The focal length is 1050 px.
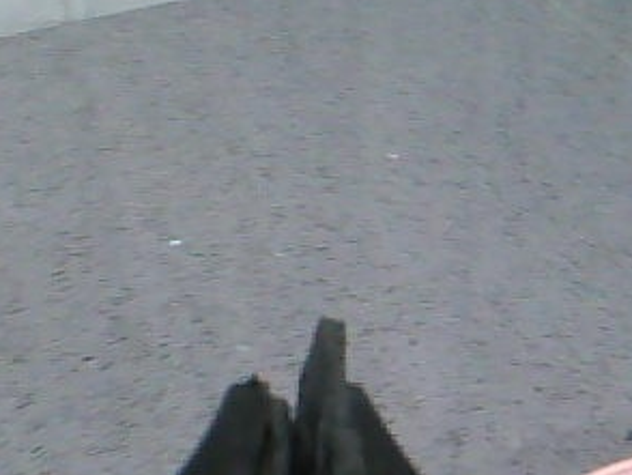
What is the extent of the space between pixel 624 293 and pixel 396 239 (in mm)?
101

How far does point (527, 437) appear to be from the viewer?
0.393 meters

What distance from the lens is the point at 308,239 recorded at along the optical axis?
48.0cm

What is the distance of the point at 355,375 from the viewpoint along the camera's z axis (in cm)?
41.7

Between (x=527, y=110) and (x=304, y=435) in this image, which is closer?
(x=304, y=435)

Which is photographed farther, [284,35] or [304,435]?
[284,35]

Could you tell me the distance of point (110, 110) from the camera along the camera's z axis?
0.562m

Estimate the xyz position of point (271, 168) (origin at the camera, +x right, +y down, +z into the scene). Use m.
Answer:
(-0.022, -0.034, 0.520)

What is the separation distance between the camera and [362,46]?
60.5 cm

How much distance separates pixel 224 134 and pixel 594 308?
20.9cm

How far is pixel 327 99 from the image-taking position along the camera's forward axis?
1.853 ft

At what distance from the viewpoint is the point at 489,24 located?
0.621 meters

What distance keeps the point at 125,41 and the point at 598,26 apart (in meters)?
0.276

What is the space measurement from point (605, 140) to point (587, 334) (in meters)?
0.137

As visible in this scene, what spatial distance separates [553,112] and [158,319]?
0.241 m

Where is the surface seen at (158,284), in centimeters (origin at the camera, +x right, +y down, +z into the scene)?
(-6.9, 2.1, 45.9)

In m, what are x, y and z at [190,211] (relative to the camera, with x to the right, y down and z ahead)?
(-0.059, -0.012, 0.496)

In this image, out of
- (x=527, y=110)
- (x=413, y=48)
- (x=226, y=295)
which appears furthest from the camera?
(x=413, y=48)

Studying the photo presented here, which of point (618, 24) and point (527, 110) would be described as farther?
point (618, 24)

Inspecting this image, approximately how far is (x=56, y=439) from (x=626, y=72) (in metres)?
0.363

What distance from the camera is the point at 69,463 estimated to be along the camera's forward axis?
0.389m

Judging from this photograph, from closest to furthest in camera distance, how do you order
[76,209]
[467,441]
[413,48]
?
[467,441] → [76,209] → [413,48]

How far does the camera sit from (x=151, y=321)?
1.449ft
